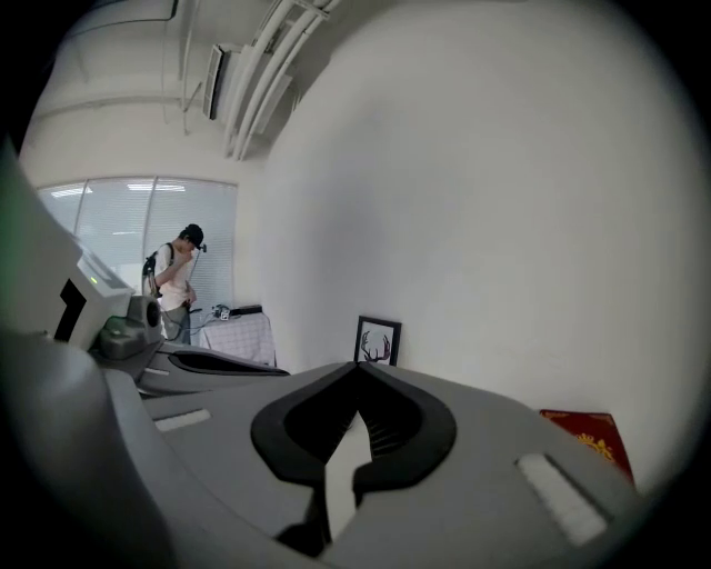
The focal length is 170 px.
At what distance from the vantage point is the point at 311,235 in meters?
0.80

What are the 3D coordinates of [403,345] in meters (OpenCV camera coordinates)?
(0.125, 0.178, 0.439)

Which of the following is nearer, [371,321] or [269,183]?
[371,321]

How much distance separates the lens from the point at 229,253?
5.834ft

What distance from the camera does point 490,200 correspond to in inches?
10.67

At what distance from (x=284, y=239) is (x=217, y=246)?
1375mm

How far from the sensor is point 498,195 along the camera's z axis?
258mm

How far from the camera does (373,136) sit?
0.48 meters

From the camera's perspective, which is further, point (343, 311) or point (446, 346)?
point (343, 311)

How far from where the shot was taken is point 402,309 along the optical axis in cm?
44.3

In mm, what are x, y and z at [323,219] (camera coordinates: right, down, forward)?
(-157, -276, 717)

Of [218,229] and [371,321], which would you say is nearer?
[371,321]

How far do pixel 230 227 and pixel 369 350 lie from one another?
7.503 ft

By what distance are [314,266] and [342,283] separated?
22.6 cm

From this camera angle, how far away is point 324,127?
0.72 metres

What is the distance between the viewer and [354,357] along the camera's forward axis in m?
0.53

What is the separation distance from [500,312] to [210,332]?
185.0 centimetres

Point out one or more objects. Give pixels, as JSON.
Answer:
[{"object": "person", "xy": [177, 278]}]
